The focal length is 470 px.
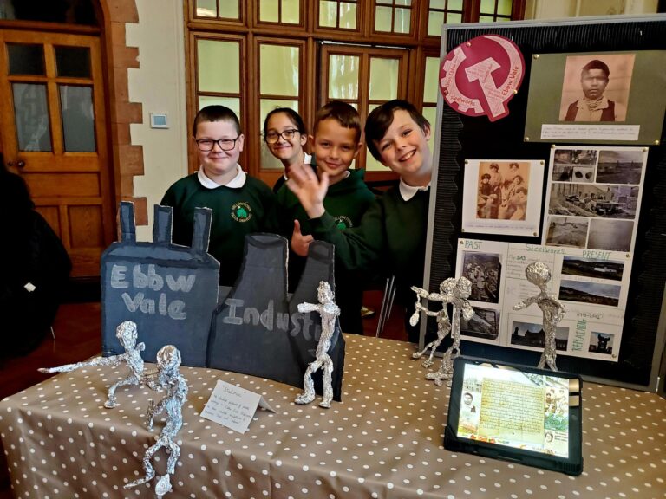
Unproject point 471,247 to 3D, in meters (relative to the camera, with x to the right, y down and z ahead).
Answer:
(0.33, -0.01, 1.13)

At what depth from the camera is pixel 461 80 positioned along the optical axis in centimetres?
107

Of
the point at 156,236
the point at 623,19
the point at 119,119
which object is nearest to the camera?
the point at 623,19

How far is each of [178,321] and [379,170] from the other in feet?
8.93

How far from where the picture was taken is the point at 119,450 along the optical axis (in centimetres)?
91

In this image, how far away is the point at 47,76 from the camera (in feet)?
11.2

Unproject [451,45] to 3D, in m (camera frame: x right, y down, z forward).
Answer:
(0.27, -0.47, 1.09)

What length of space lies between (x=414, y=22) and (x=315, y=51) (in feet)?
2.73

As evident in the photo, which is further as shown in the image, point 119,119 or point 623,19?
point 119,119

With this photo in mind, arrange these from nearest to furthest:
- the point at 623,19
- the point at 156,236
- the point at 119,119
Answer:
the point at 623,19 < the point at 156,236 < the point at 119,119

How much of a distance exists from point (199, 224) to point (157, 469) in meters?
0.52

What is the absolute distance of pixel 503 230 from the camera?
3.58 feet

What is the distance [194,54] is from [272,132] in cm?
240

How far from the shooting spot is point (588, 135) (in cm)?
100

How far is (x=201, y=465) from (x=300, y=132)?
3.09 ft

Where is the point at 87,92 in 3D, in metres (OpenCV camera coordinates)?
(-1.82, -1.17, 3.51)

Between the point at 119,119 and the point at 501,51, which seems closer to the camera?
the point at 501,51

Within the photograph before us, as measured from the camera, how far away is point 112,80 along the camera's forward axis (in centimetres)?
329

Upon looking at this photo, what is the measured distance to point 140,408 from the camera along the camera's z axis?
97cm

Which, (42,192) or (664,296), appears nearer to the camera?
(664,296)

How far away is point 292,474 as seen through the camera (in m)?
0.81

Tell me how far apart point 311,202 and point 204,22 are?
2.78m

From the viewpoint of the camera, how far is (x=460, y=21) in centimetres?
376
